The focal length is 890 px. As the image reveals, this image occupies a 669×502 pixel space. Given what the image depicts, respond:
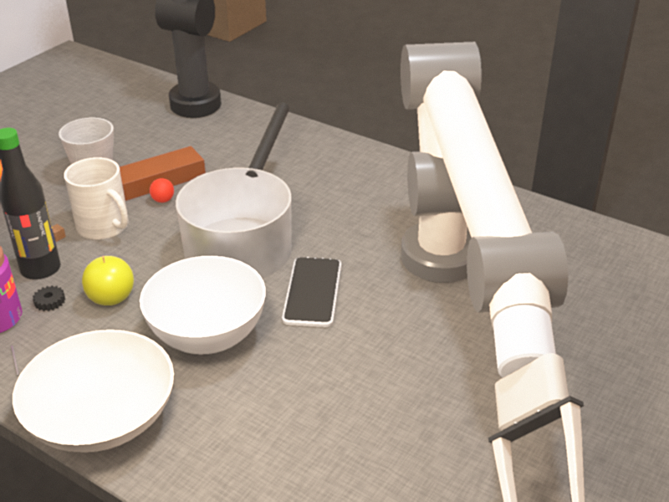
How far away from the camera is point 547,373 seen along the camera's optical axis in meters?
0.942

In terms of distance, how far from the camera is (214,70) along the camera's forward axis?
3.404 m

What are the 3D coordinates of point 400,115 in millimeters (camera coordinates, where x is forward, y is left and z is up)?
(3122, -233, 476)

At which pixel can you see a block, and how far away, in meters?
(159, 168), 1.498 meters

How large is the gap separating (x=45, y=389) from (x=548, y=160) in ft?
5.563

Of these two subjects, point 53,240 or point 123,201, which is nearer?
point 53,240

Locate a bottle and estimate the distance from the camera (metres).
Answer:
(26, 212), 1.247 metres

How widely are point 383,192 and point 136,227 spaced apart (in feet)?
1.346

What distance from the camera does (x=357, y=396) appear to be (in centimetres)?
112.9

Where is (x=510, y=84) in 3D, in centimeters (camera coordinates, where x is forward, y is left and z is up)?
(330.5, -65.3, 61.9)

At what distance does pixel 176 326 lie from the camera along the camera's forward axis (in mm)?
1225

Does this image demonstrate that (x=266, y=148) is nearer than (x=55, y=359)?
No

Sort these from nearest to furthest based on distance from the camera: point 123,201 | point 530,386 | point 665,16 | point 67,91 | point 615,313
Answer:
1. point 530,386
2. point 615,313
3. point 123,201
4. point 67,91
5. point 665,16

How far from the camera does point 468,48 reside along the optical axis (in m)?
1.241

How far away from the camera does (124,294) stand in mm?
1248

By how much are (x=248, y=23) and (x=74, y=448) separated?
114.28 inches

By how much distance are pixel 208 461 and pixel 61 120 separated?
0.898m

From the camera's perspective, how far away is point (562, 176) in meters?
2.453

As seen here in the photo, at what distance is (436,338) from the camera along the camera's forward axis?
1214mm
